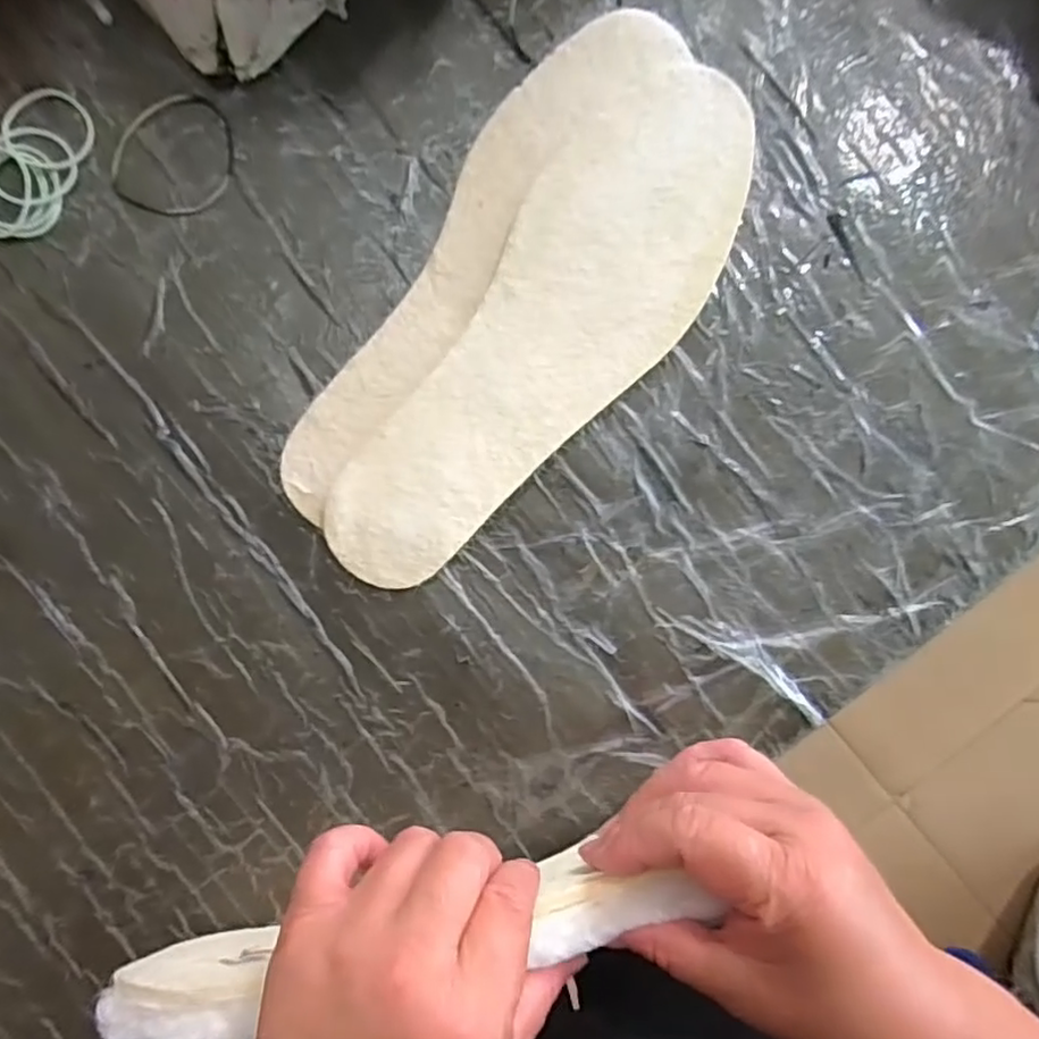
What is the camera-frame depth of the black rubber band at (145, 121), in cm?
34.8
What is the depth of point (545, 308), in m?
0.329
